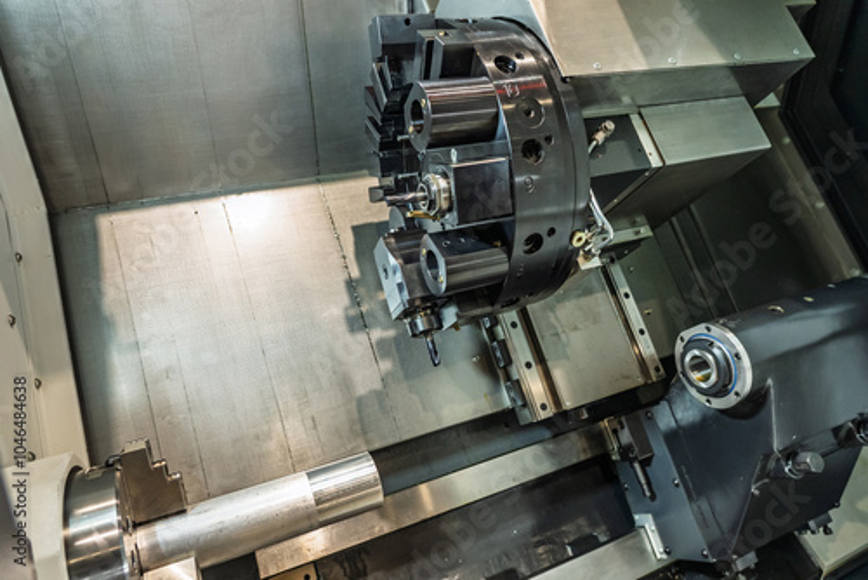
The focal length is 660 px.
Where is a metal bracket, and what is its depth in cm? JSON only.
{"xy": [634, 322], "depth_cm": 119.1}
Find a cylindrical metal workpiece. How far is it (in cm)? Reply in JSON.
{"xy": [263, 514], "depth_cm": 83.3}
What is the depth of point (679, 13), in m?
0.89
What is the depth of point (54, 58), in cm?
98.9
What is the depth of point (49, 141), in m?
1.02
